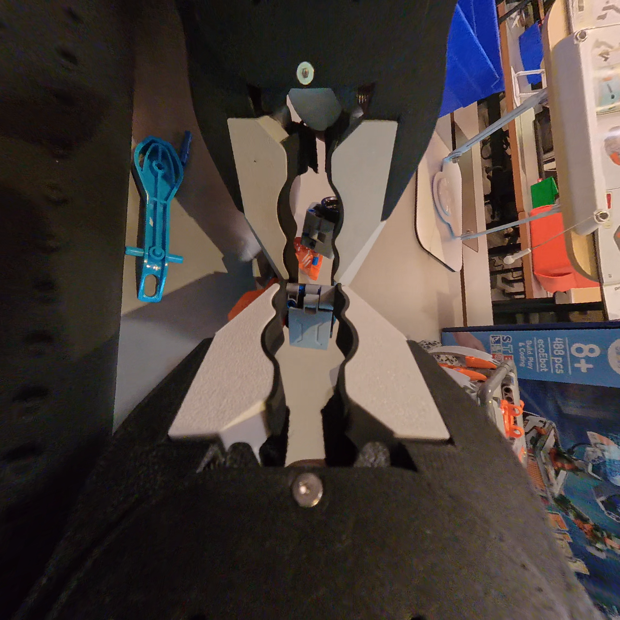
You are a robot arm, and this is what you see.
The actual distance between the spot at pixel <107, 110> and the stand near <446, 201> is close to 45.3 centimeters.
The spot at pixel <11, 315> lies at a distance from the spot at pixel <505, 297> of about 447.3 centimeters.
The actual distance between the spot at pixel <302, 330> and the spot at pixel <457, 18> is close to 35.9 centimeters.
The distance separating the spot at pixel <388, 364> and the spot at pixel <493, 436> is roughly 3.1 centimeters.
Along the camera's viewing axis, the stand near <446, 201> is 43.3 centimeters out.
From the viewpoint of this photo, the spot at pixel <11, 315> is 10.4 centimeters away.
